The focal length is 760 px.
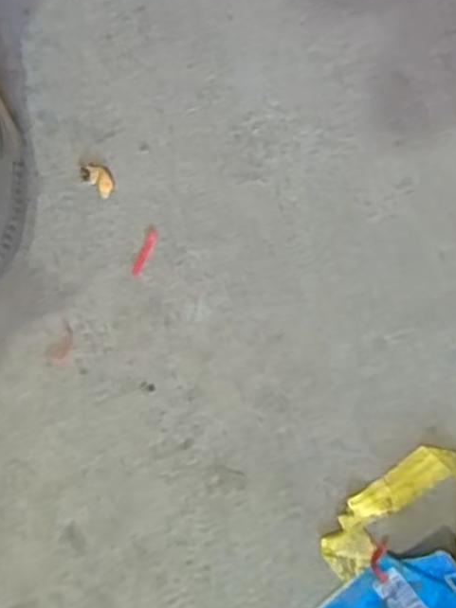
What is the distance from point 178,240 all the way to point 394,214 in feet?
0.446

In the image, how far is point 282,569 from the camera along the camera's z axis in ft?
1.508

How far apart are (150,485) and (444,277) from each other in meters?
0.217

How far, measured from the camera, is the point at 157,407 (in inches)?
18.45

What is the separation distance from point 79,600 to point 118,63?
0.329m

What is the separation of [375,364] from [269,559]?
0.425 feet

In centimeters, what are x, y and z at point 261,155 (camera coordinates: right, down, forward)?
(2.1, -9.5, 47.4)

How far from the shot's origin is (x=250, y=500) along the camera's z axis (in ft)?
1.519

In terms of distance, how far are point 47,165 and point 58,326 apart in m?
0.103

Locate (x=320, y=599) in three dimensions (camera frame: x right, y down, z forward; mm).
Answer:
(53, 169, 457)

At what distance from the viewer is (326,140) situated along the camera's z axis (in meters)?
0.474

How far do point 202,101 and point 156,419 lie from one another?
202 mm

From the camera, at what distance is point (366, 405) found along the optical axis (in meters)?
0.464

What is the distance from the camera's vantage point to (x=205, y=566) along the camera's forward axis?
0.462 metres

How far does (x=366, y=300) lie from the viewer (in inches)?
18.38

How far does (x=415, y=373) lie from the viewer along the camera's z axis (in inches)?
18.28

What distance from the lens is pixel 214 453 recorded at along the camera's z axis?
0.466 m

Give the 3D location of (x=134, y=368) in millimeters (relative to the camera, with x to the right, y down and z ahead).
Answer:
(-58, 39, 470)
